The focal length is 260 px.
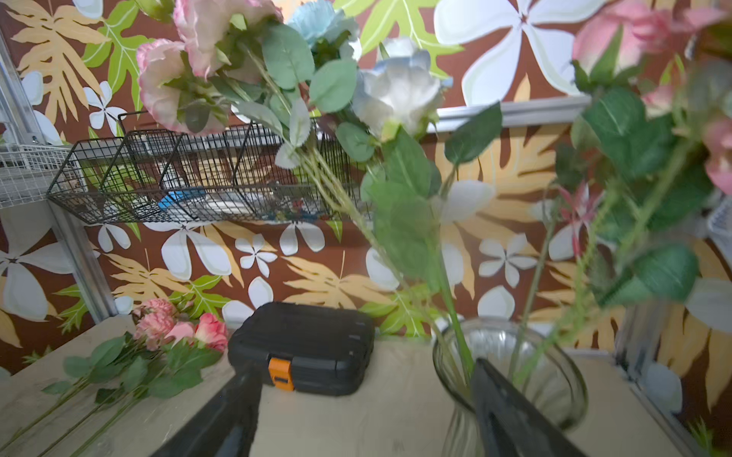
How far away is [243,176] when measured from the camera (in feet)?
1.660

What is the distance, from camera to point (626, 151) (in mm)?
158

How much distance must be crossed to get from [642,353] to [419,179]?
21.53 inches

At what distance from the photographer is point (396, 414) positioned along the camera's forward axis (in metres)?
0.381

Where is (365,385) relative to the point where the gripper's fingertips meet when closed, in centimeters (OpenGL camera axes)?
(0.2, -19.4, -33.3)

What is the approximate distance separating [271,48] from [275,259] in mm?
430

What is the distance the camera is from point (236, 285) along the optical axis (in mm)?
606

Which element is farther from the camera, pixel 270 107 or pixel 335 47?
pixel 335 47

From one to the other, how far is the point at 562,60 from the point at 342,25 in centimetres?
31.9

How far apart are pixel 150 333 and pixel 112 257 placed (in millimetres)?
284

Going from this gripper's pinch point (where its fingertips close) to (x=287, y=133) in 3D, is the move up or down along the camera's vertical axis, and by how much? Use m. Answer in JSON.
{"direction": "up", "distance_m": 0.116}

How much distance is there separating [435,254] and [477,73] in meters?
0.304

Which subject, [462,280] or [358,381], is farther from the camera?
[462,280]

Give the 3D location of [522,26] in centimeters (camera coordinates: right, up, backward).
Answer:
(21.6, 25.6, -35.0)

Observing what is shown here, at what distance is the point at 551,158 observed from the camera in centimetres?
39.5

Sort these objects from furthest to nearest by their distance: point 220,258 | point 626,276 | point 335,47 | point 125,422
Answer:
point 220,258
point 125,422
point 335,47
point 626,276

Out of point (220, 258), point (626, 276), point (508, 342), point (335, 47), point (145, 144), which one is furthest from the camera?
point (220, 258)

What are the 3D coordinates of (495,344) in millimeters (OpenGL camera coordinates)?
(106, -88, -207)

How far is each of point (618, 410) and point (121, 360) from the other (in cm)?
83.4

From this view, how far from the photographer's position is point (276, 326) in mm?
477

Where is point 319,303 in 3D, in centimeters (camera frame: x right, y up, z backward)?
(-9.9, -15.7, -57.2)

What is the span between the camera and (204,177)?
52.3 centimetres

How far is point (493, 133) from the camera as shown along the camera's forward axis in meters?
0.213

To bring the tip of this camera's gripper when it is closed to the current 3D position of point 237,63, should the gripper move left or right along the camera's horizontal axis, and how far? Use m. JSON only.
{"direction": "left", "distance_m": 0.097}

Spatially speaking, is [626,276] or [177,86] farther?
[177,86]

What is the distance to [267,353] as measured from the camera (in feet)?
1.374

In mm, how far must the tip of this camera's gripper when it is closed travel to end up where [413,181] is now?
130
